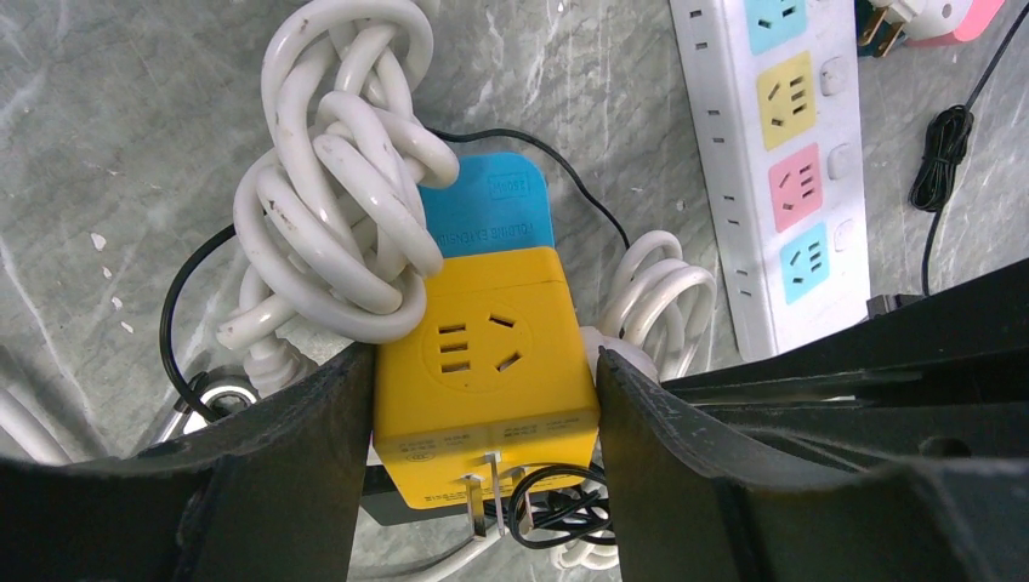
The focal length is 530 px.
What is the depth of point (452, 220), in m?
0.18
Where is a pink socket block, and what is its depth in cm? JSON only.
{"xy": [795, 175], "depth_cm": 24.7}
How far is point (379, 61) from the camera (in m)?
0.14
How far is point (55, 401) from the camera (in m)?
0.17
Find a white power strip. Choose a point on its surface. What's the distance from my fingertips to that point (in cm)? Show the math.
Where the fingertips would meet: pixel (491, 355), depth: about 14.9 cm
White power strip: pixel (766, 49), depth: about 21.9 cm
Forward = object depth - fingertip depth = 21.9 - 14.9 = 7.0 cm
Right of the fingertips: about 11.3 cm
Down from the fingertips: about -12.1 cm
Distance = sqrt(forward^2 + right^2 + down^2) = sqrt(7.0^2 + 11.3^2 + (-12.1)^2) = 18.0 cm
